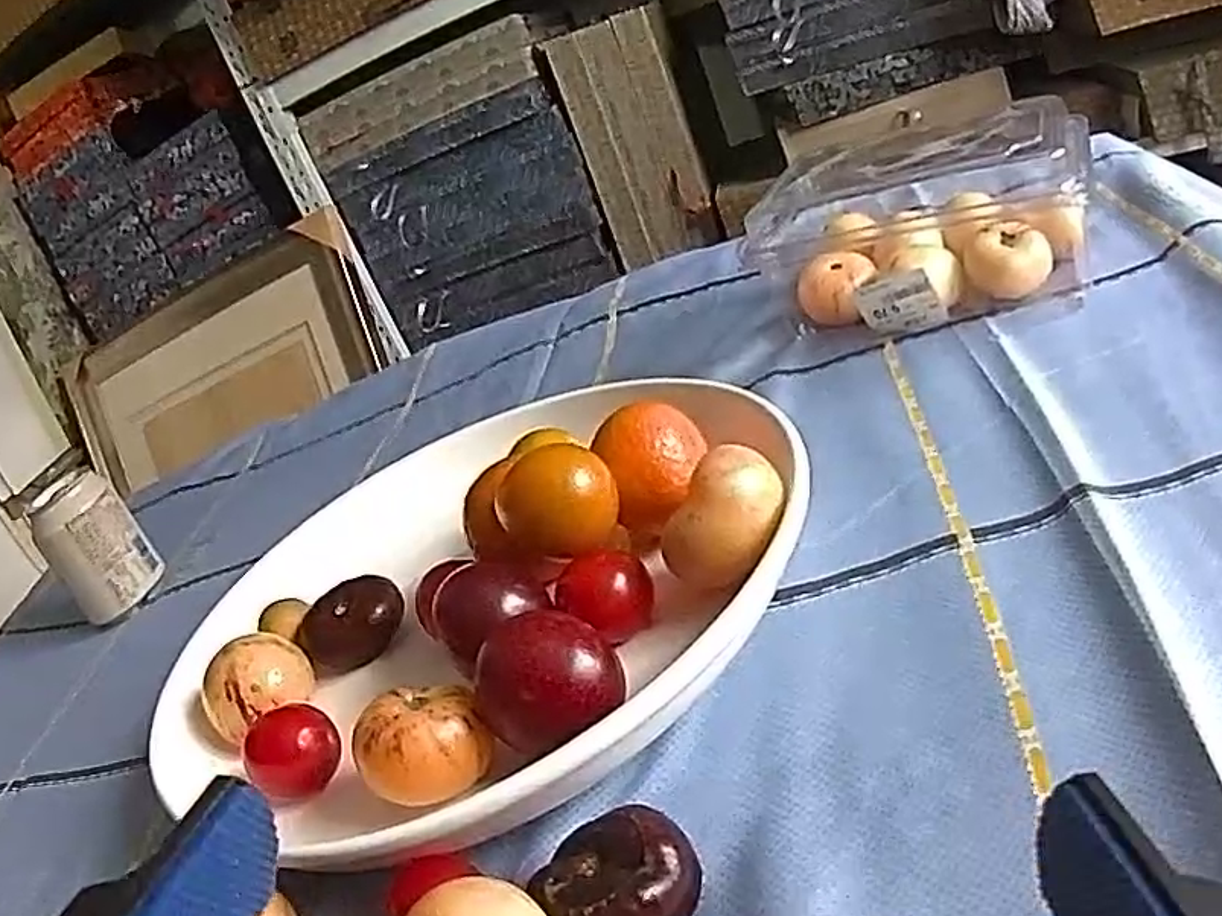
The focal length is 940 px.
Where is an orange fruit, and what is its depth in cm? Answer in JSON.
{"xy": [554, 495], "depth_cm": 29.5}
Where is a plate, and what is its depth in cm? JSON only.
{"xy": [393, 522], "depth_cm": 42.0}
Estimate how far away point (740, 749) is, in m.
0.252
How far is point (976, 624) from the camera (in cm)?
25.5
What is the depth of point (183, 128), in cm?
137.9
